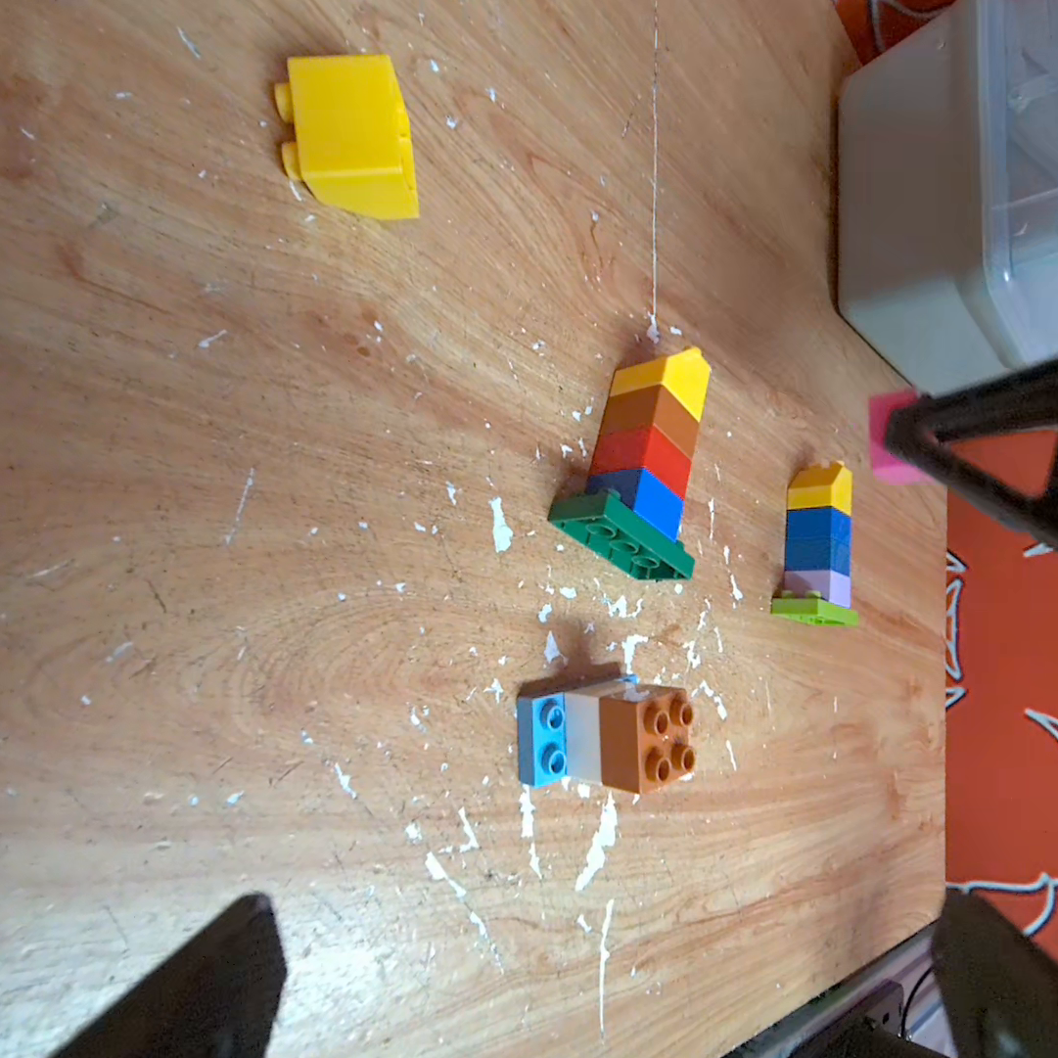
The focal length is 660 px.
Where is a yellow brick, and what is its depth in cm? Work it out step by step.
Location: (679, 369)
Edges: (633, 366), (707, 387)
Size in the image = √((707 - 633)² + (387 - 366)²) = 77 px
Physical size ≈ 3.6 cm
Distance from the camera = focal length · physical size / size in the image = 660 · 3.6 / 77 = 30.9 cm
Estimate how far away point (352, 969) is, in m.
0.204
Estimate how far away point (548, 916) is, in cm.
26.6
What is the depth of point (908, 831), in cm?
59.2
